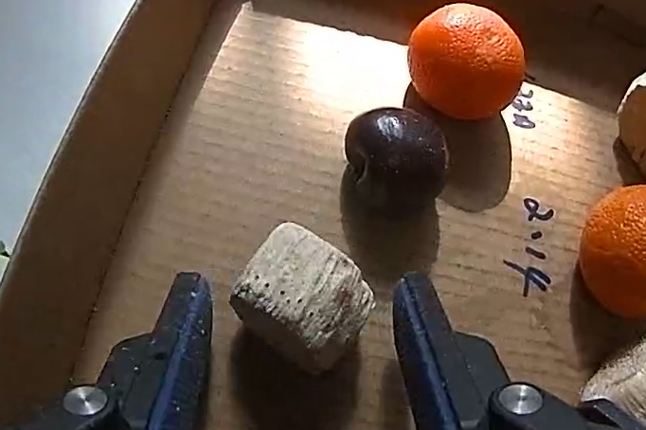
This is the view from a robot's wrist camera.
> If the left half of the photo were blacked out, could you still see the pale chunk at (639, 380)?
yes
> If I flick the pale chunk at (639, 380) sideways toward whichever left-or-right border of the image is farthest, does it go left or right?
left
